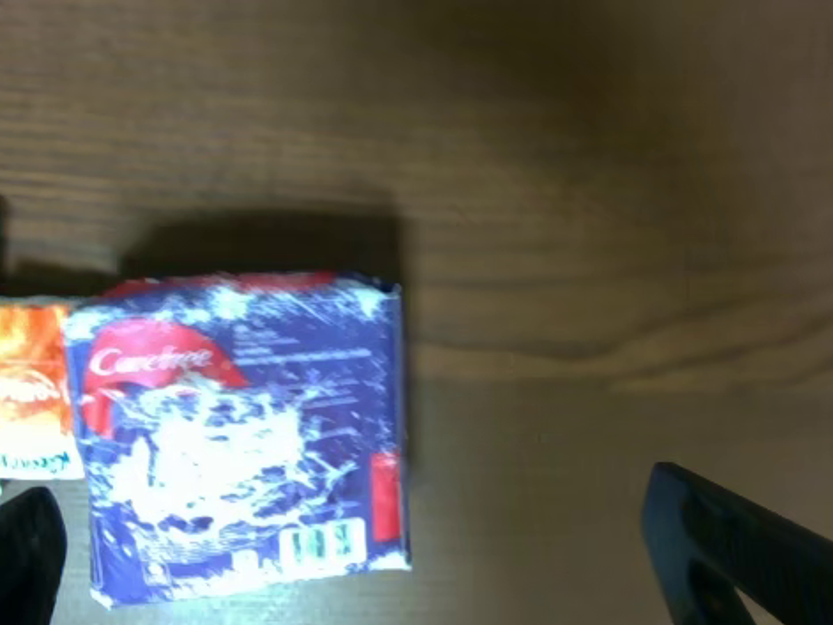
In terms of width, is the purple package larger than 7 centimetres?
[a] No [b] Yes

[b] Yes

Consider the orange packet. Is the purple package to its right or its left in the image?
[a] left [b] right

[b] right

